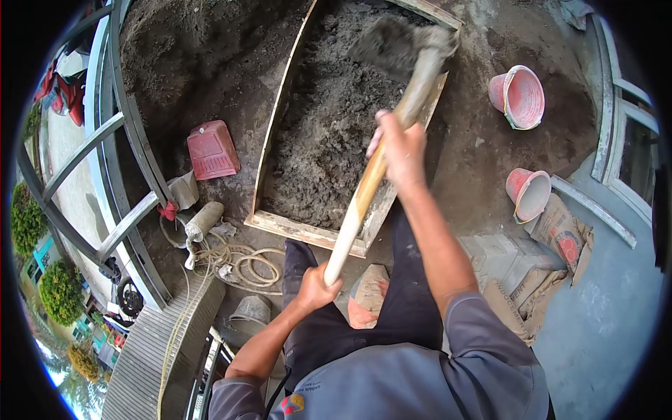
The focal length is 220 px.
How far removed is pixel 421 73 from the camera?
0.252 meters

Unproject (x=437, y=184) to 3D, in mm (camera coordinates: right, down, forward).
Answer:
(467, -167, 971)

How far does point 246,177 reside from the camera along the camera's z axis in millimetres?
992

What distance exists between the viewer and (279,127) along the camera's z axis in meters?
0.699

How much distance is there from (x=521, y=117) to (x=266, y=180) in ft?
3.842

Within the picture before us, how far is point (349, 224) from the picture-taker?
1.336 ft

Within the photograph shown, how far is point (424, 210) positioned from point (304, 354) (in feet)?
1.500

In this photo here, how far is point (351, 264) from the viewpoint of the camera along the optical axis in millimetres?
1299

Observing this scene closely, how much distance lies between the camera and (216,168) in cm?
92.2

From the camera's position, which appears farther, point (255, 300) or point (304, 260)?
point (255, 300)

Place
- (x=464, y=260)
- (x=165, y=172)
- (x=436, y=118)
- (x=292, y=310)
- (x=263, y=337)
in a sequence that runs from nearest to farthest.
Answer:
(x=464, y=260) → (x=263, y=337) → (x=292, y=310) → (x=436, y=118) → (x=165, y=172)

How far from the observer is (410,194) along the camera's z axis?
0.314 metres

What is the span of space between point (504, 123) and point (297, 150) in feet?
3.262

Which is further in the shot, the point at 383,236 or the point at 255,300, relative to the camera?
the point at 255,300

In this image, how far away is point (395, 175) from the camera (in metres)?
0.310

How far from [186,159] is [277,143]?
64.9cm

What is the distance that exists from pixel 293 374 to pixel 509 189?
4.217 feet

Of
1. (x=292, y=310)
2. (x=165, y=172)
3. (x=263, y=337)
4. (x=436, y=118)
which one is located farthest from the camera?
(x=165, y=172)

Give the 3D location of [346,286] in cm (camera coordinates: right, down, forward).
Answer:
(3.0, 45.5, 138.7)

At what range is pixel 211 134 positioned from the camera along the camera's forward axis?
806 mm

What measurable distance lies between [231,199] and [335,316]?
830 millimetres

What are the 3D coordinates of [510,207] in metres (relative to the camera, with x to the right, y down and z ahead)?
(1.039, -0.067, 1.026)
